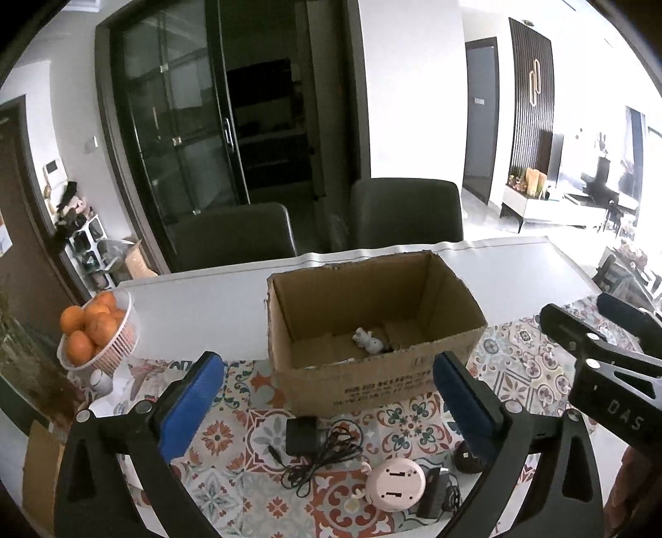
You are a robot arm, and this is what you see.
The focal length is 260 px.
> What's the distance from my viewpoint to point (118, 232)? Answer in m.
1.34 metres
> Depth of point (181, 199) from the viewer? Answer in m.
1.41 metres
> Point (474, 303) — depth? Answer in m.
0.26 metres
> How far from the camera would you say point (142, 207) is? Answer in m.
1.35 metres
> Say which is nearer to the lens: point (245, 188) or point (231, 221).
point (231, 221)
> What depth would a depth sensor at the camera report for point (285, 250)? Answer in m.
0.66 metres
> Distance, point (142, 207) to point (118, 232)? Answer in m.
0.28 metres
